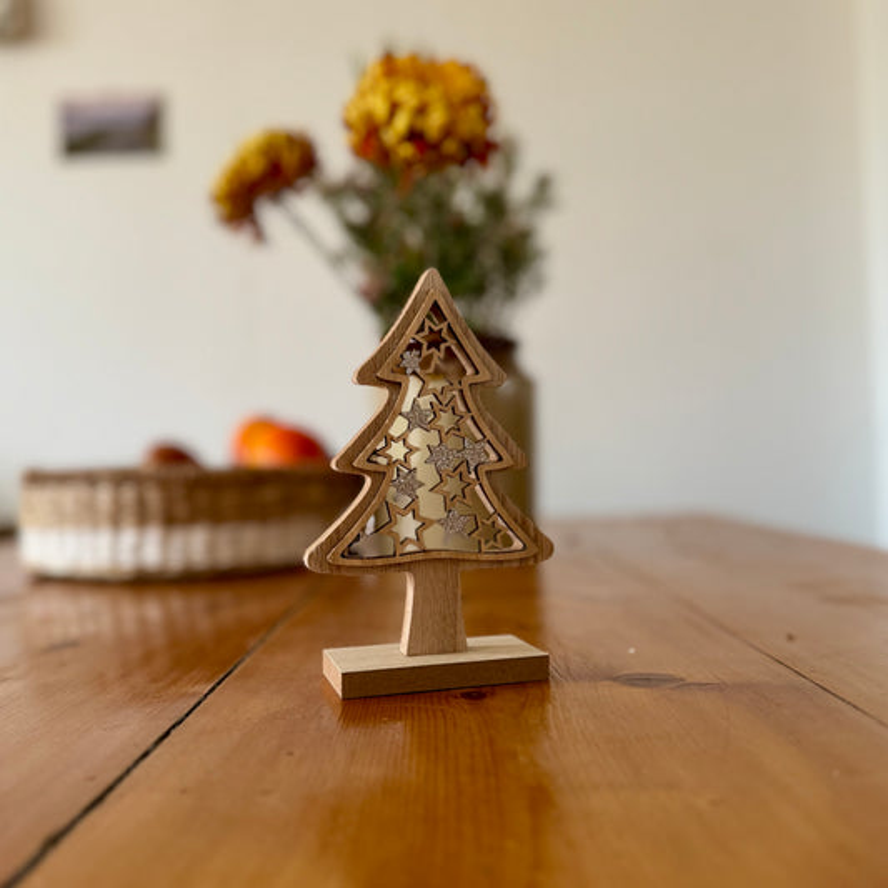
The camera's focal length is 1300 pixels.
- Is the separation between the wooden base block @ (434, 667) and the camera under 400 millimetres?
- No
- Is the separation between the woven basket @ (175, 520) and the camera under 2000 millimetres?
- Yes
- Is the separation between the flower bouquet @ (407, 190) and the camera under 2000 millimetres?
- Yes
